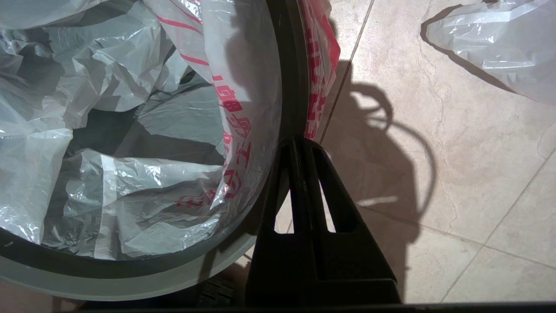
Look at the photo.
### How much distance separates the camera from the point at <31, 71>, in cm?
18.2 cm

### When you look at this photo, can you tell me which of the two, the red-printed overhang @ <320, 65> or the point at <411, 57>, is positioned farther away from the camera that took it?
the point at <411, 57>

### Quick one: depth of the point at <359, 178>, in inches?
16.5 in

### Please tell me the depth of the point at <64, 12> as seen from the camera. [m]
0.185 m

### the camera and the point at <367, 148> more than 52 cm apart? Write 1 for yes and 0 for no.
0

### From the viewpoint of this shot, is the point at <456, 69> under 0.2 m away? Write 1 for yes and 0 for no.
0

